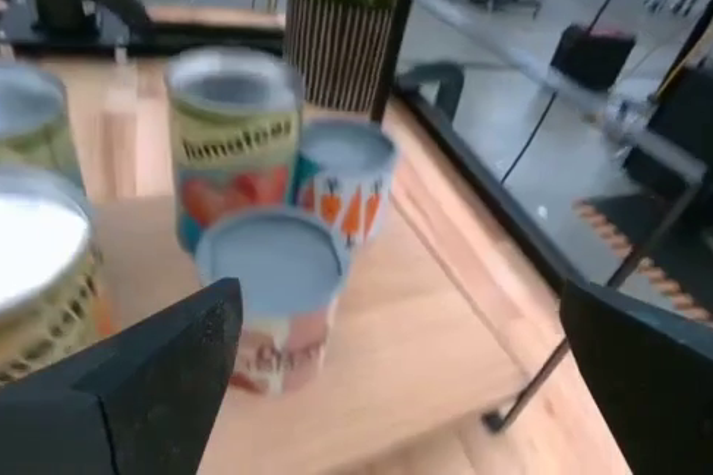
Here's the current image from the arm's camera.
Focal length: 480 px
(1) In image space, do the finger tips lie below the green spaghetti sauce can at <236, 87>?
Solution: yes
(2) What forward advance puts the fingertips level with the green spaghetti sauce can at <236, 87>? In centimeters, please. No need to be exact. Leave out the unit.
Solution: 14
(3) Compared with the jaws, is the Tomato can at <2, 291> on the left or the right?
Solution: left
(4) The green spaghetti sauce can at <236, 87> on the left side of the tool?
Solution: yes
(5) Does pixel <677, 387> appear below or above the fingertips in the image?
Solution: below
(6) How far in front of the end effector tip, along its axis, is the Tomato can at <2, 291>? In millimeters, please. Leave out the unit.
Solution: 9
